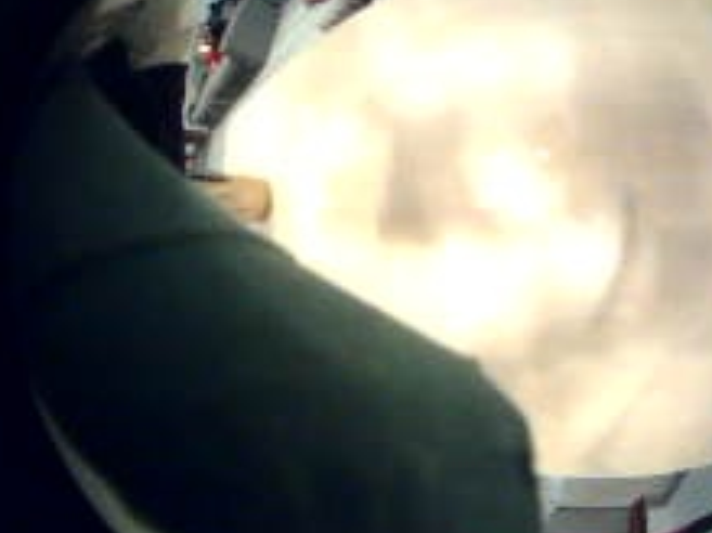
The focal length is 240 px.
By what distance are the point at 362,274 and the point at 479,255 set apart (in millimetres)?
178

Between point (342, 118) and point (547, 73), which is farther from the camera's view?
point (342, 118)

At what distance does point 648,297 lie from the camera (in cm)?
11.3

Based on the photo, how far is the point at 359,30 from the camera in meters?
0.332

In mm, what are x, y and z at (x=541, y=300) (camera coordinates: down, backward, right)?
(39, -193, 178)

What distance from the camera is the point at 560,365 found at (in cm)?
18.3

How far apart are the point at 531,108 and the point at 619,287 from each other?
0.205 metres

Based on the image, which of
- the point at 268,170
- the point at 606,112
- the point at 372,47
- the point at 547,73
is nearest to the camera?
the point at 606,112

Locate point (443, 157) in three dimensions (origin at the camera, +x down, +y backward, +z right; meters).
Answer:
(-0.126, -0.251, 0.095)

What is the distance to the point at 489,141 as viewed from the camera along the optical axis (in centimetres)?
20.9

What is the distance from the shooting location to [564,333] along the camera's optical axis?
0.179 metres

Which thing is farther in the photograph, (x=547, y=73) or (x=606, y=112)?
(x=547, y=73)

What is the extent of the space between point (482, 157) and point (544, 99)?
9.4 cm

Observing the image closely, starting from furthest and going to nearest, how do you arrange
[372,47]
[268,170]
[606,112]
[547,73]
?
[268,170]
[372,47]
[547,73]
[606,112]

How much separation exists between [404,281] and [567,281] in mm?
193

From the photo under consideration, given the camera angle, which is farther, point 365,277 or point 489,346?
point 365,277

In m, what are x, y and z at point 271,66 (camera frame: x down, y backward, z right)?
(-1.994, -2.123, -1.070)

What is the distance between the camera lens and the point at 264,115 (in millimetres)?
574

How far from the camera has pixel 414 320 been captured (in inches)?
12.12

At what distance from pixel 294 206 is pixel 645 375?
0.583 metres

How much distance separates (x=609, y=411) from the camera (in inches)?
5.66

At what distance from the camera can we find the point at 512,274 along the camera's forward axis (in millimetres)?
212

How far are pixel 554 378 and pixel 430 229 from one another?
22.3 centimetres
